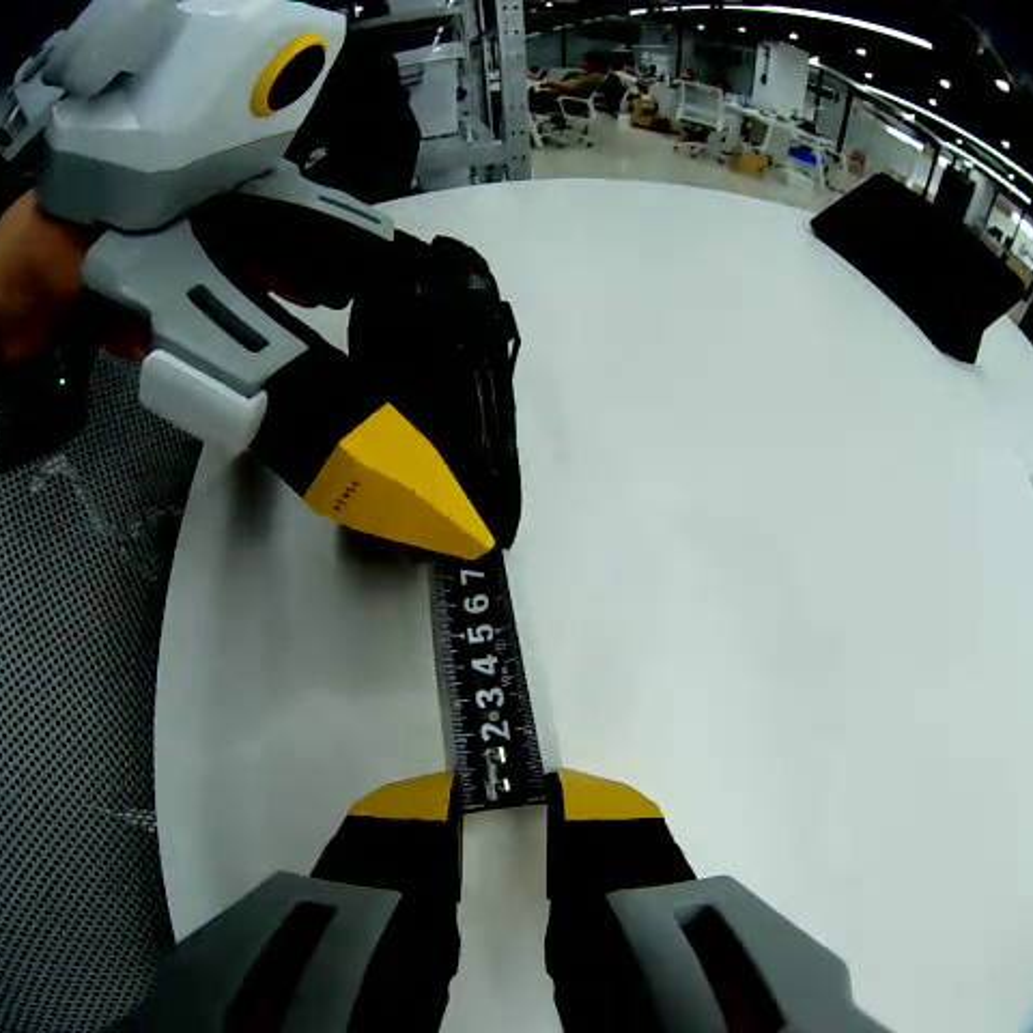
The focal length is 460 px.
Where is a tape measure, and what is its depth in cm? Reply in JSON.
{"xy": [493, 743], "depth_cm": 11.0}
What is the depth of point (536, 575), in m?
0.157
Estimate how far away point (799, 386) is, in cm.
19.9
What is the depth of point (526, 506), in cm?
17.0
